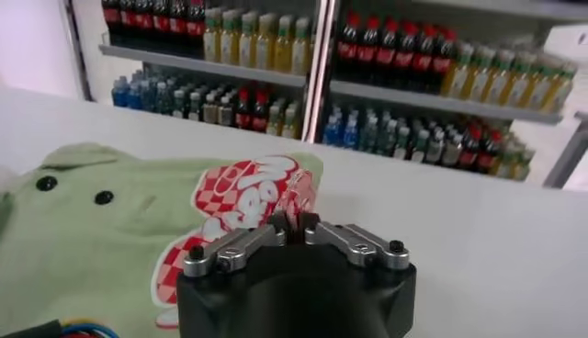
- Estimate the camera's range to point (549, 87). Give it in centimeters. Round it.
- Point (549, 87) has a depth from the camera of 111 centimeters.
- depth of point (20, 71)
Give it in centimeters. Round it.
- Measured from the camera, point (20, 71) is 206 centimeters away.
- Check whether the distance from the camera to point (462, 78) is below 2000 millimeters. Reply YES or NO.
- YES
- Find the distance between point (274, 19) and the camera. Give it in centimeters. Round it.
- The camera is separated from point (274, 19) by 119 centimeters.
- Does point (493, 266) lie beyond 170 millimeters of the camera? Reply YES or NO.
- YES
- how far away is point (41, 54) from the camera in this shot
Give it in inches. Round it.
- In this image, the depth of point (41, 54) is roughly 79 inches.
